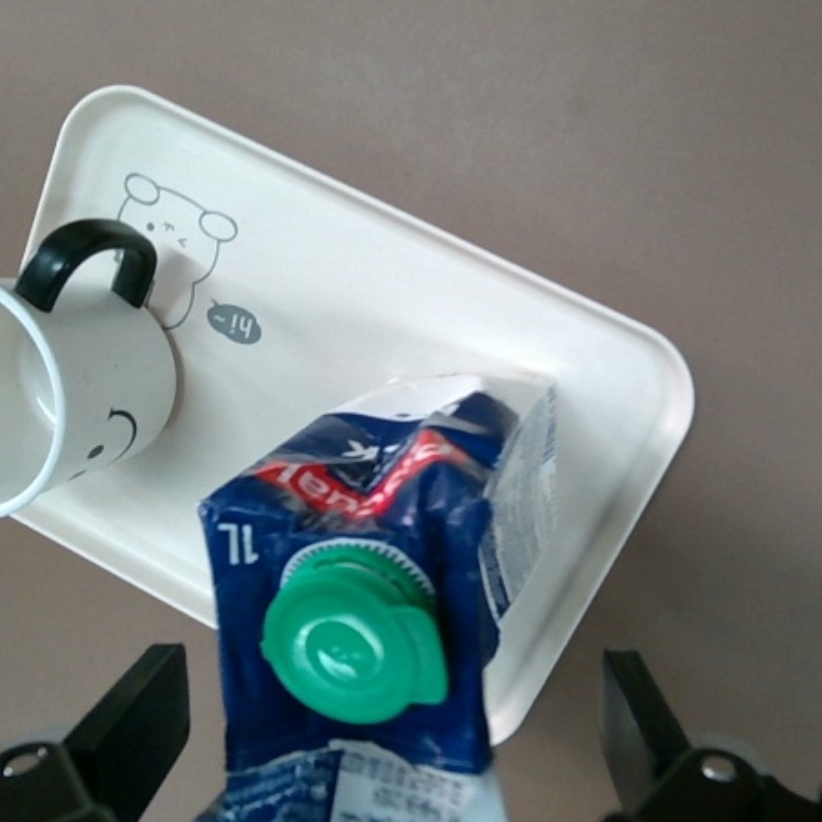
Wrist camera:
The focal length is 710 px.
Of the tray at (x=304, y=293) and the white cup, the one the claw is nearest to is the tray.
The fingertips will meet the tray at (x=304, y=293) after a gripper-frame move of 5.3 cm left, 9.4 cm up and 16.9 cm forward.
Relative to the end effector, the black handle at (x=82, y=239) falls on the left.
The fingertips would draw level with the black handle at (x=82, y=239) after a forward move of 11.5 cm.
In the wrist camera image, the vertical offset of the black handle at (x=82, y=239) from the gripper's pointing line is 11.2 cm up.
